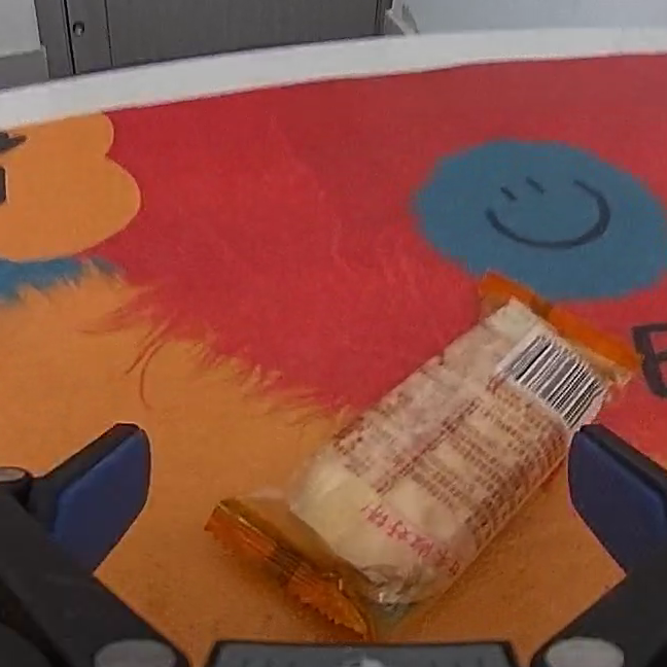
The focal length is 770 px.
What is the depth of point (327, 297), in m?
0.222
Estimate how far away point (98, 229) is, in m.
0.238
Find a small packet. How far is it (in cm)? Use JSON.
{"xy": [394, 508], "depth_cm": 14.5}
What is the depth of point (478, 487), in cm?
15.0
